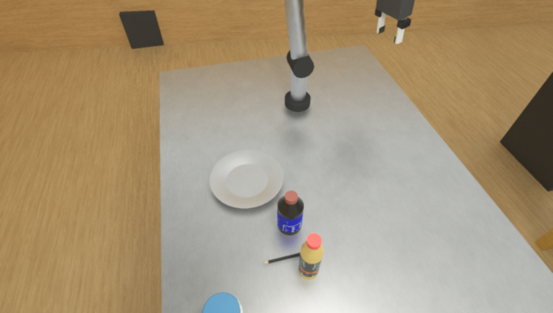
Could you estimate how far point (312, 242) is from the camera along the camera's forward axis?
25.03 inches

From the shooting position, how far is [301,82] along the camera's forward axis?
41.20 inches

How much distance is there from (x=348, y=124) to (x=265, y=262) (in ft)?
1.801

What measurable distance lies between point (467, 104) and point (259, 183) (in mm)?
2271

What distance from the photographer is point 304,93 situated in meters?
1.093

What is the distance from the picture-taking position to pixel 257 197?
0.872m

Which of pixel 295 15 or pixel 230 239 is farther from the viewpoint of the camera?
pixel 295 15

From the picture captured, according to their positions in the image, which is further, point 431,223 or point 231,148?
point 231,148

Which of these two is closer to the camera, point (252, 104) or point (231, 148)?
point (231, 148)

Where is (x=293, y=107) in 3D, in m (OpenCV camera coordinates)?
(0.059, -0.169, 1.102)

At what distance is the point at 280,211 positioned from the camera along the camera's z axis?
750 mm

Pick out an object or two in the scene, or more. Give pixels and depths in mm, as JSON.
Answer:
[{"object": "pencil", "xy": [282, 258], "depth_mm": 761}, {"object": "bottle", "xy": [310, 257], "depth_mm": 654}, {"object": "plate", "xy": [246, 178], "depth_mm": 921}]

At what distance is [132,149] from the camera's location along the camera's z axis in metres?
2.181

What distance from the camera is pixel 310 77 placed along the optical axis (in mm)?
1256

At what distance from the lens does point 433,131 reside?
105.8 cm

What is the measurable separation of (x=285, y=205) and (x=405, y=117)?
607 mm

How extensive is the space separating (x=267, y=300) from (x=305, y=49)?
69.5 centimetres

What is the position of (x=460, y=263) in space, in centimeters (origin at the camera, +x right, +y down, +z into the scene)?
(43.7, 25.4, 76.1)
